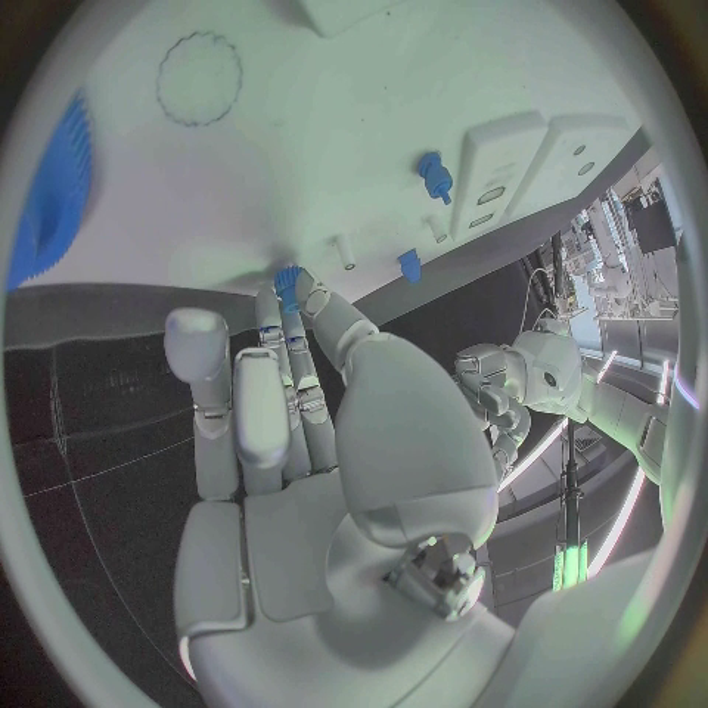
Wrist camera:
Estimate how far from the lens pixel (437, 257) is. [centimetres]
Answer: 23.2
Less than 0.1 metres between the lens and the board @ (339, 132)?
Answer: Yes.
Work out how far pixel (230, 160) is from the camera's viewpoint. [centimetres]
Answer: 4.8
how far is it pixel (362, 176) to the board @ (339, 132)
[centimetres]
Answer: 2.7
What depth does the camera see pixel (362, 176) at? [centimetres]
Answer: 8.1
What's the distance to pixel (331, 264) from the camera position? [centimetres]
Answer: 15.5
